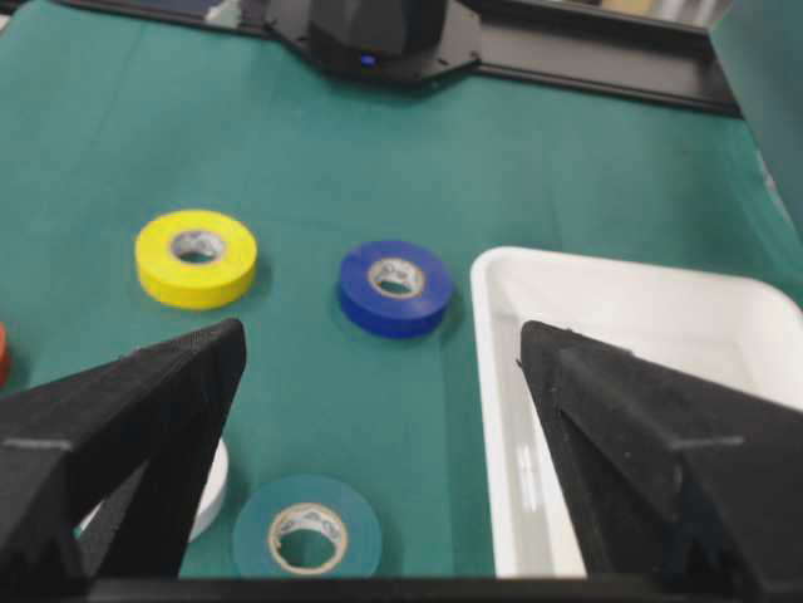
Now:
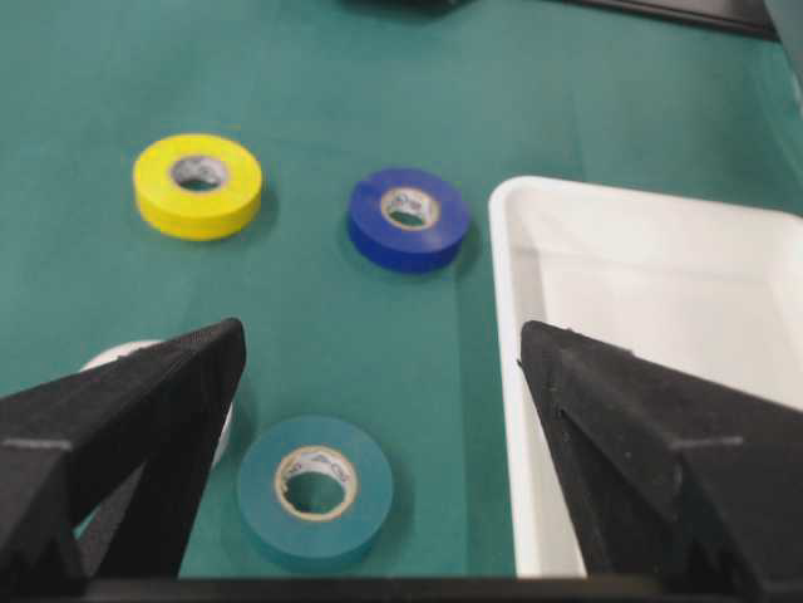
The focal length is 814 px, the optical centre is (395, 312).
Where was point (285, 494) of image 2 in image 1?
[278, 549]
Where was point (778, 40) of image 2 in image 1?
[743, 118]
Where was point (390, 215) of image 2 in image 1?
[378, 284]
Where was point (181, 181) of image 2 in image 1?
[180, 254]
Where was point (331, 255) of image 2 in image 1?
[322, 323]
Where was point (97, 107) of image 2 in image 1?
[100, 186]
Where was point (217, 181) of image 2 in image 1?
[215, 254]
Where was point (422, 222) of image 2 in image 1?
[408, 291]
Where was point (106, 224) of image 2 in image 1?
[108, 295]
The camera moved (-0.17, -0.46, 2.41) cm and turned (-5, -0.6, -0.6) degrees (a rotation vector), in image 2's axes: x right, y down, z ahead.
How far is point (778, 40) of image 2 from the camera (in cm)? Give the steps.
Match in image 1: (743, 118)
Lens distortion: small
Without the rotation = (743, 118) rotated by (5, 0.6, 0.6) degrees = (764, 44)
Parallax in x = 764 − 778 = -14 px
Pixels from centre = 764 − 395 = 369 px
Depth = (focal length × move right − pixels from centre × move ahead) ÷ parallax = (814 × (-0.17) − 369 × 2.41) ÷ (-14) = (-138.38 − 889.29) ÷ (-14) = -1027.67 ÷ (-14) = 73.4 cm
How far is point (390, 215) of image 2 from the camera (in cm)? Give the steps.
Match in image 1: (378, 284)
Lens distortion: small
Without the rotation = (378, 284) rotated by (5, 0.6, 0.6) degrees = (387, 212)
Parallax in x = 387 − 390 = -3 px, too small to triangulate
Estimated depth ≈ 50.3 cm
